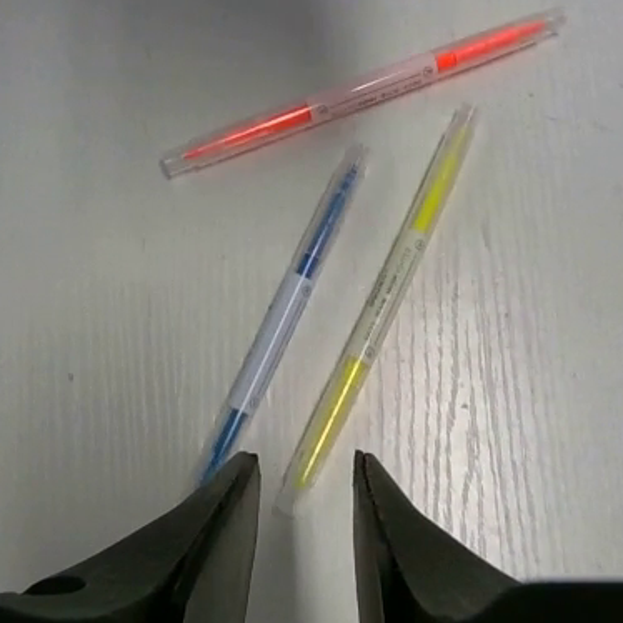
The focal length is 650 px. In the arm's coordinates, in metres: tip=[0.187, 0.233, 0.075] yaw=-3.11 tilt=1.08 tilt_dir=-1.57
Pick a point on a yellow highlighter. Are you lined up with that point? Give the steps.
Yellow highlighter: pixel (328, 415)
Going straight down, the gripper lands at: (299, 483)
Offset right in the picture ≈ 0.009 m
Offset up in the picture ≈ 0.022 m
Picture right, in the arm's axes = (cos(yaw), sin(yaw)) = (cos(-3.11), sin(-3.11)) = (-1.000, -0.032)
Picture up, in the arm's axes = (-sin(yaw), cos(yaw)) = (0.032, -1.000)
Move = offset right * picture right + offset up * picture up = 0.009 * (-1.000, -0.032) + 0.022 * (0.032, -1.000) = (-0.008, -0.022) m
New position = tip + move = (0.187, 0.233) + (-0.008, -0.022) = (0.179, 0.211) m
Distance to move = sqrt((-0.008)^2 + (-0.022)^2) = 0.023 m
Lined up (within 0.02 m)? 0.023 >= 0.02, so no
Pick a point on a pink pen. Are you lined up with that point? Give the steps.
Pink pen: pixel (382, 85)
Going straight down, the gripper lands at: (299, 483)
Offset right in the picture ≈ 0.026 m
Offset up in the picture ≈ 0.138 m
Picture right, in the arm's axes = (cos(yaw), sin(yaw)) = (cos(-3.11), sin(-3.11)) = (-1.000, -0.032)
Picture up, in the arm's axes = (-sin(yaw), cos(yaw)) = (0.032, -1.000)
Move = offset right * picture right + offset up * picture up = 0.026 * (-1.000, -0.032) + 0.138 * (0.032, -1.000) = (-0.022, -0.139) m
New position = tip + move = (0.187, 0.233) + (-0.022, -0.139) = (0.165, 0.094) m
Distance to move = sqrt((-0.022)^2 + (-0.139)^2) = 0.141 m
Lined up (within 0.02 m)? 0.141 >= 0.02, so no
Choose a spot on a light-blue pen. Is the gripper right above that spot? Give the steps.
Light-blue pen: pixel (295, 287)
Going straight down, the gripper lands at: (299, 483)
Offset right in the picture ≈ -0.003 m
Offset up in the picture ≈ 0.064 m
Picture right, in the arm's axes = (cos(yaw), sin(yaw)) = (cos(-3.11), sin(-3.11)) = (-1.000, -0.032)
Picture up, in the arm's axes = (-sin(yaw), cos(yaw)) = (0.032, -1.000)
Move = offset right * picture right + offset up * picture up = -0.003 * (-1.000, -0.032) + 0.064 * (0.032, -1.000) = (0.005, -0.064) m
New position = tip + move = (0.187, 0.233) + (0.005, -0.064) = (0.192, 0.169) m
Distance to move = sqrt(0.005^2 + (-0.064)^2) = 0.064 m
Lined up (within 0.02 m)? 0.064 >= 0.02, so no
